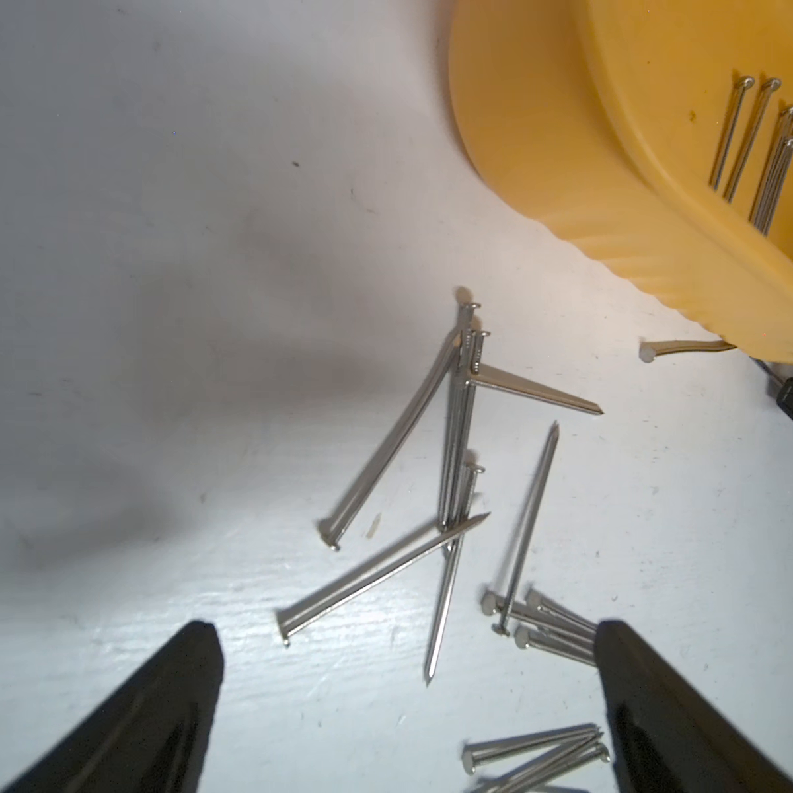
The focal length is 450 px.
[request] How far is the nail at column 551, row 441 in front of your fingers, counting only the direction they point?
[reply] About 0.080 meters.
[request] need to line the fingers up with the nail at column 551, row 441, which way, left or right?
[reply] Right.
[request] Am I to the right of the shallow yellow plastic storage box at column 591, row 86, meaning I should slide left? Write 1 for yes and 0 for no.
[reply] 0
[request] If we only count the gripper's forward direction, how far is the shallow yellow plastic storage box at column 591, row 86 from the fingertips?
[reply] About 0.039 meters.
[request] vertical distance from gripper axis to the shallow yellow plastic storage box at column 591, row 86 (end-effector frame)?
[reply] Up by 0.098 meters.
